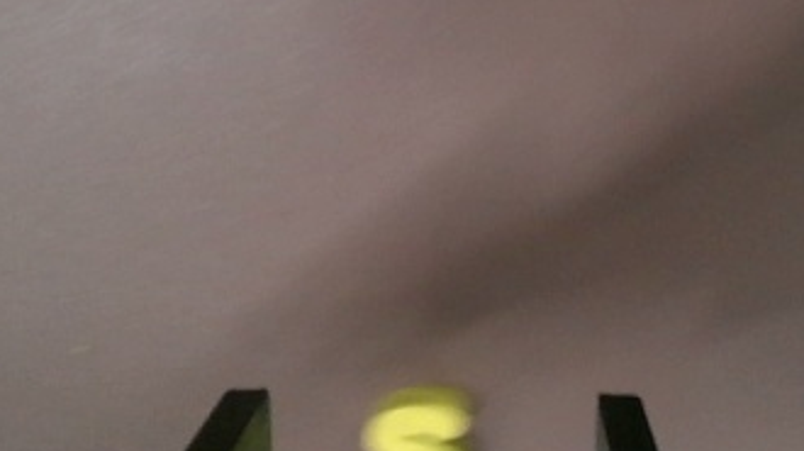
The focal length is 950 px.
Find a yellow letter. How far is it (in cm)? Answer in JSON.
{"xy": [415, 435], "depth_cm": 20.4}
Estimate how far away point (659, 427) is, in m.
0.212
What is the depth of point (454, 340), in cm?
20.7
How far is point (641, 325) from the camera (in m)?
0.206
